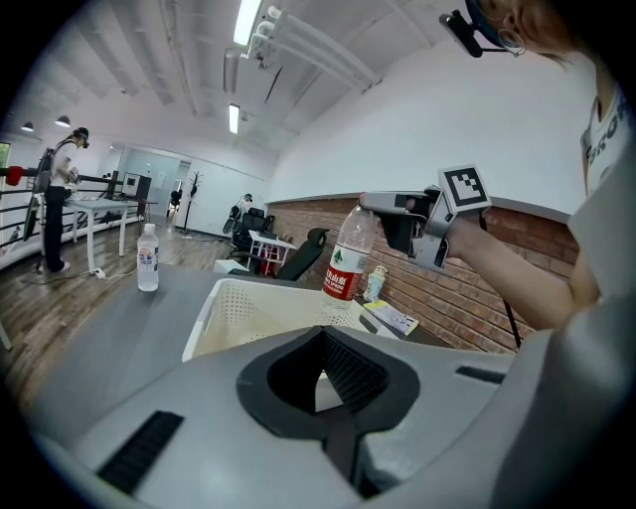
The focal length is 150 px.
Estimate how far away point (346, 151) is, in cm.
128.5
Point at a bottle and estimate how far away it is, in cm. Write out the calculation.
Position in the image: (356, 236)
Edge pixels: (333, 253), (365, 264)
Apparent size = √((365 − 333)² + (264 − 253)²) = 34 px
Real size ≈ 5.8 cm
Depth = focal length × real size / apparent size = 150 × 5.8 / 34 = 25.6 cm
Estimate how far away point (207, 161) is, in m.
3.298
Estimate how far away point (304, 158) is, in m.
2.220
